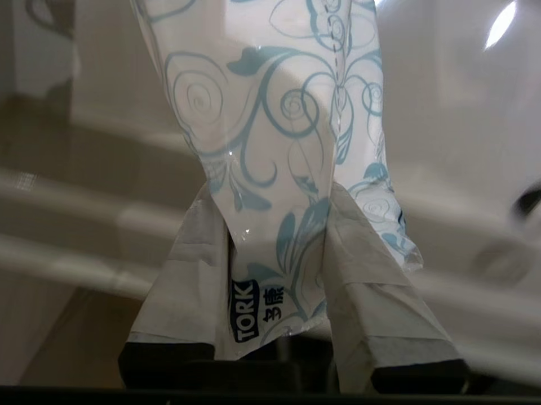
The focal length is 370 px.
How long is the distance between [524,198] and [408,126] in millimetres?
184

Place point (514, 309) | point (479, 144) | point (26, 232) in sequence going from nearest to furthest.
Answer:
1. point (26, 232)
2. point (514, 309)
3. point (479, 144)

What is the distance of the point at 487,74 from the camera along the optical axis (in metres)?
0.409

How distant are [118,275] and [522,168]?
46.4cm

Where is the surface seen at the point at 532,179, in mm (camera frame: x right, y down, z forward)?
(314, -27, 470)

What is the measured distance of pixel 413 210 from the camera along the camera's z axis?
0.483 m

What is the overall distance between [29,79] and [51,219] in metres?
0.201

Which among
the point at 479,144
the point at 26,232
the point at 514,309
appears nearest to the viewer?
the point at 26,232

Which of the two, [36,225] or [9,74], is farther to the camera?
[9,74]

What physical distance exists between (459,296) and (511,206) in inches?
8.17

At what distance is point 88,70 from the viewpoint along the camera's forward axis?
0.379 m

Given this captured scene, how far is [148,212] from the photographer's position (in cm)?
29.9

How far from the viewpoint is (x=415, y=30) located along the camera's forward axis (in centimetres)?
38.4

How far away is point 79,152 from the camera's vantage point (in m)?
0.370

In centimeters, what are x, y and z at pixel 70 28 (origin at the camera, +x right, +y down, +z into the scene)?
(-20.4, -17.8, 35.9)

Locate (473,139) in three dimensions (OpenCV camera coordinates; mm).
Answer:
(230, -72, 442)

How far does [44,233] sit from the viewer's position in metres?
0.260

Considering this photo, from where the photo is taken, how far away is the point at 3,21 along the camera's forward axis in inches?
13.31

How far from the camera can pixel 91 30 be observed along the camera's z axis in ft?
1.187

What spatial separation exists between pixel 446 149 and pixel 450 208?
0.084m

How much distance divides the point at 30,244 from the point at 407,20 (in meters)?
0.395

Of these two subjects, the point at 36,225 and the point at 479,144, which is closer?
the point at 36,225

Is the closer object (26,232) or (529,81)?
(26,232)
